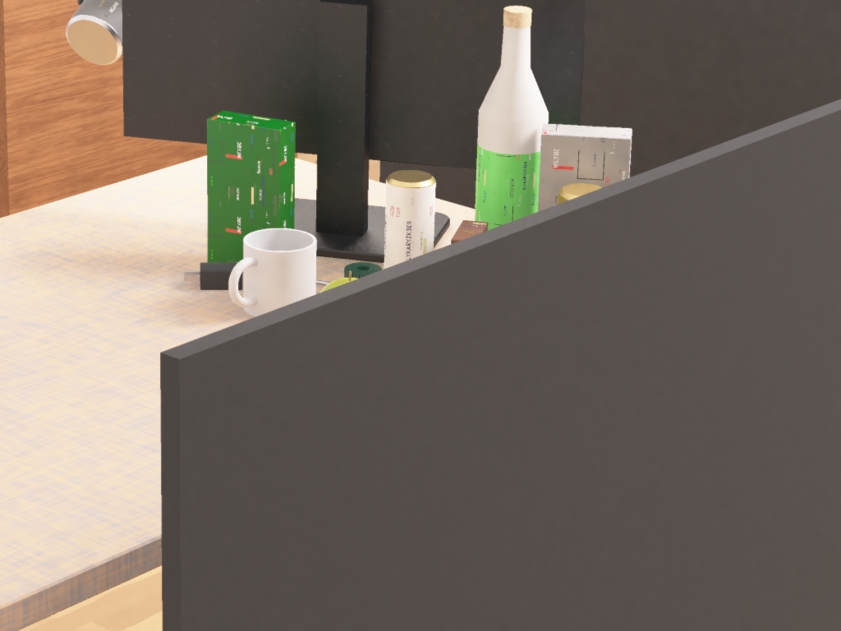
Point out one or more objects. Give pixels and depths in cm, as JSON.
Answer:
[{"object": "box", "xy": [247, 181], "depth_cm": 293.4}, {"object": "mug", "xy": [274, 270], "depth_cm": 282.0}]

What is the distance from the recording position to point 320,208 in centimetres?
306.8

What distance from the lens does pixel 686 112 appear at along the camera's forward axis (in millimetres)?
3316

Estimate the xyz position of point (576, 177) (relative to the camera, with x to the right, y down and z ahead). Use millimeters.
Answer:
(167, -147, 2882)

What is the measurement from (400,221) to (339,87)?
0.730 ft

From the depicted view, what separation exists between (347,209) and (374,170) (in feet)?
9.120

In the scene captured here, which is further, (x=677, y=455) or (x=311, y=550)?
(x=677, y=455)

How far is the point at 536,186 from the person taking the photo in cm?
293.3

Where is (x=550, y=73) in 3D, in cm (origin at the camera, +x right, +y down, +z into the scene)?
(14.4, -26.8, 298.0)

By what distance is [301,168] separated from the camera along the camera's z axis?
10.952 ft

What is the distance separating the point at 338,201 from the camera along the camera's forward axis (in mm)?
3061

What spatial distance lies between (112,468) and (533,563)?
1.302 feet

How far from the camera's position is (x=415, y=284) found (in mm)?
2168

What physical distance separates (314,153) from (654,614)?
2.489ft

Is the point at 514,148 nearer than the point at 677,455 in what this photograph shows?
No

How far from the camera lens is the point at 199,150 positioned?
5115 millimetres

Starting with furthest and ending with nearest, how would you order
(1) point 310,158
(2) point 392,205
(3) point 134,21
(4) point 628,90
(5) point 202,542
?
(1) point 310,158
(4) point 628,90
(3) point 134,21
(2) point 392,205
(5) point 202,542

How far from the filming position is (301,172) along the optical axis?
3.319m
